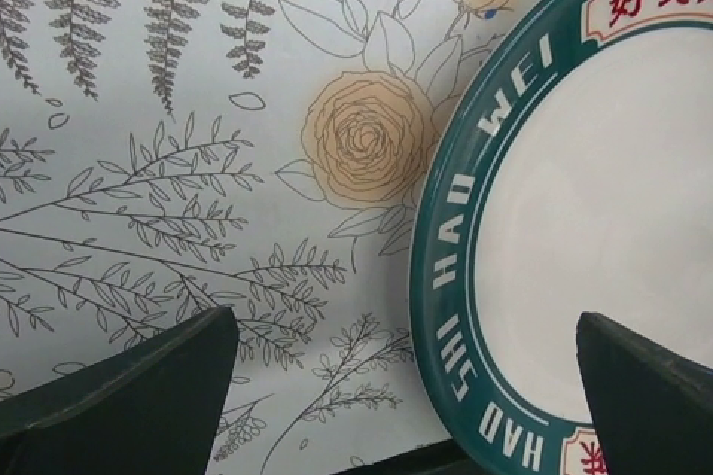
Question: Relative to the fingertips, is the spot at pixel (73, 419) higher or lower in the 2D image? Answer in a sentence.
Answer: In the 2D image, the spot at pixel (73, 419) appears lower than the fingertips.

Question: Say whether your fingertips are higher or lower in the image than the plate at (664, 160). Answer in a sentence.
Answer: The fingertips are lower in the image.

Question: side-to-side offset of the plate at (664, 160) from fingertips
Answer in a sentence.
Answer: The off-center distance of the plate from the gripper centerline is 92 millimetres to the right.

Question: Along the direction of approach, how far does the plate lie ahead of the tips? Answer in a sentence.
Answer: The approach-axis offset between the TCP and the plate is 79 millimetres.

